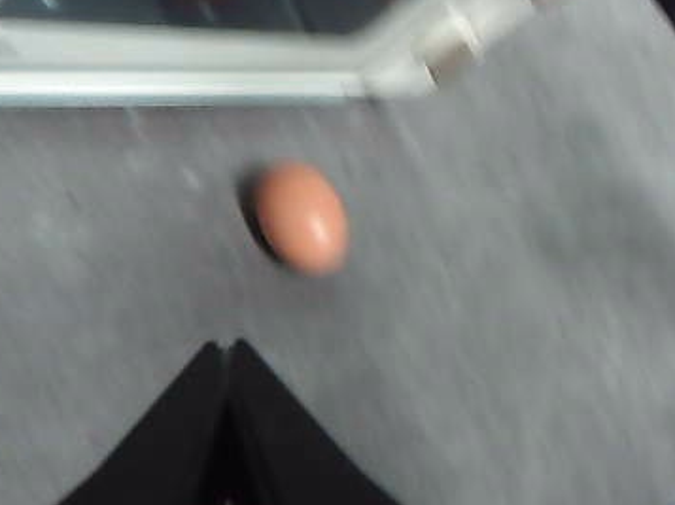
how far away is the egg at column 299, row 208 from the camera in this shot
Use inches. 17.1in
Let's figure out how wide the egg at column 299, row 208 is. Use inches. 1.8in
